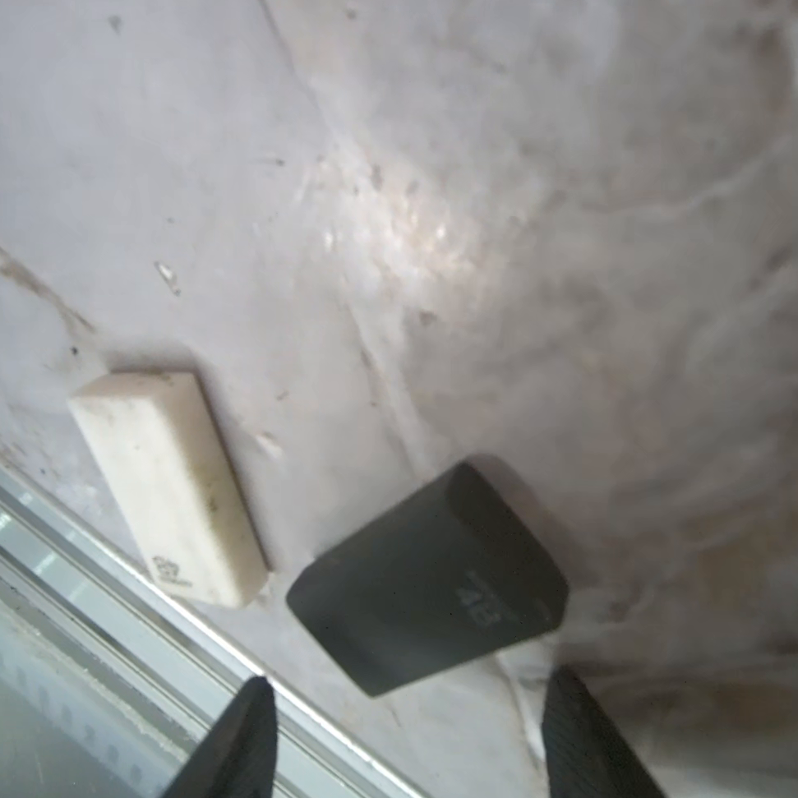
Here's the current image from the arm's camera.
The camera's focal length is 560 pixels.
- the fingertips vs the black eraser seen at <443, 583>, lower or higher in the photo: Lower
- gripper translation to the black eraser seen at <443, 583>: Right: 0 inches, up: 1 inch, back: 0 inches
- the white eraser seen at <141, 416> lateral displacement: Left: 2 inches
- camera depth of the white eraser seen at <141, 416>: 4 inches
